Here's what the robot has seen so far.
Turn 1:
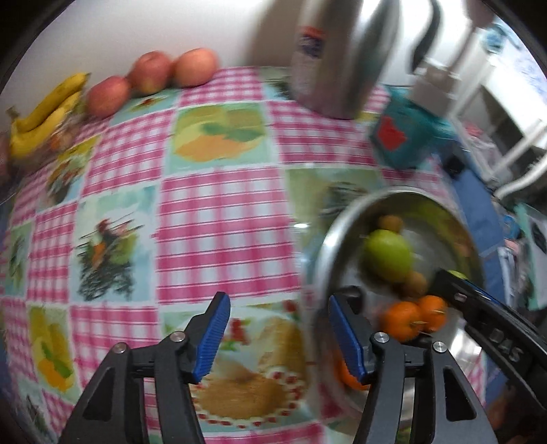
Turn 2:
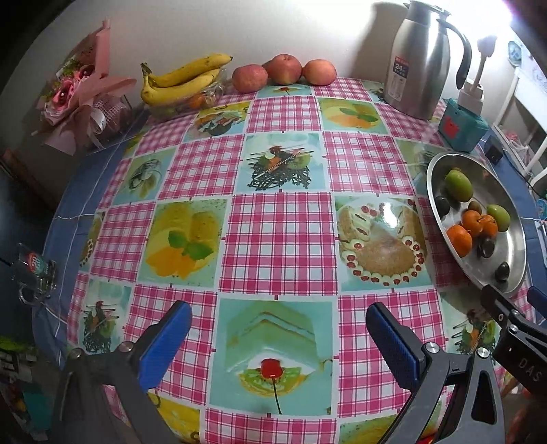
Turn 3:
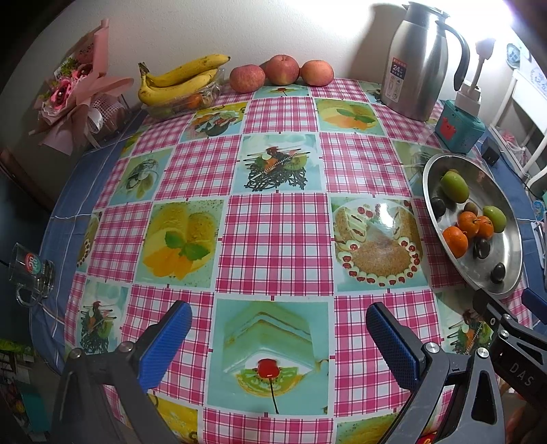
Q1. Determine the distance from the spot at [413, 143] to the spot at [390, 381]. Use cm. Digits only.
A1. 35.8

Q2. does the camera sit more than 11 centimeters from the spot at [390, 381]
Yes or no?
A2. yes

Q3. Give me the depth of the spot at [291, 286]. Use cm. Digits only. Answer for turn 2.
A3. 20.8

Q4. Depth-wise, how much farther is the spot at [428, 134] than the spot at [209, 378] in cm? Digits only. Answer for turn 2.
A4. 11.7

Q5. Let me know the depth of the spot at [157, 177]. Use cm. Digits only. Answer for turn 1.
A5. 18.6

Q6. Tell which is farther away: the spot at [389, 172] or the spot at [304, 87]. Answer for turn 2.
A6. spot at [304, 87]

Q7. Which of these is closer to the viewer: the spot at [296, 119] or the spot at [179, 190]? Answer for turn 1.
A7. spot at [179, 190]

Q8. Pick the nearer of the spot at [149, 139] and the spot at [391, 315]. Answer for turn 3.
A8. spot at [391, 315]

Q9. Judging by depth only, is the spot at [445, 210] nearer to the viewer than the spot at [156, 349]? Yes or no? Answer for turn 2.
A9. no

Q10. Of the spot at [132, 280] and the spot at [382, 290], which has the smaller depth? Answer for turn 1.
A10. spot at [132, 280]

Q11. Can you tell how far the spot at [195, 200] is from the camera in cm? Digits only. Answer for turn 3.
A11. 26.5

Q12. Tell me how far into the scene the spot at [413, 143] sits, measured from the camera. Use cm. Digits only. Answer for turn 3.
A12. 28.2

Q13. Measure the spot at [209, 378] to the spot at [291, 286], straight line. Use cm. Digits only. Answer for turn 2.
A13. 12.8

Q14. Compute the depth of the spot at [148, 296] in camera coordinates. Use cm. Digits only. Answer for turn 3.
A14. 21.5

